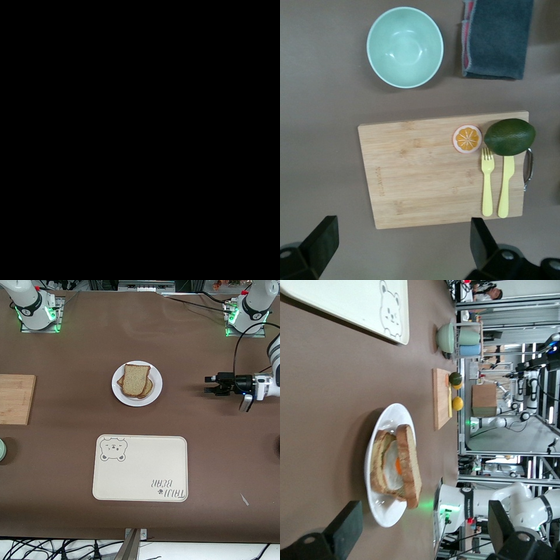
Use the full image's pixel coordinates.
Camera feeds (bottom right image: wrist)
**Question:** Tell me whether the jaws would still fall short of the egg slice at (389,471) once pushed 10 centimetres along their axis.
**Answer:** Yes.

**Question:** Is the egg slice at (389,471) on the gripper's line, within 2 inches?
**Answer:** No.

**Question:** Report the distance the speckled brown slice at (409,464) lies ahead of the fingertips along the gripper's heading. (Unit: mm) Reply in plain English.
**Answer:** The remaining forward travel before the fingers are even with the speckled brown slice at (409,464) is 217 millimetres.

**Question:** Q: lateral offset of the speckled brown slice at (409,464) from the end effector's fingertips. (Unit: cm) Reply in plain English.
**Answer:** The left/right gap between the gripper fingers and the speckled brown slice at (409,464) measures 4.0 centimetres left.

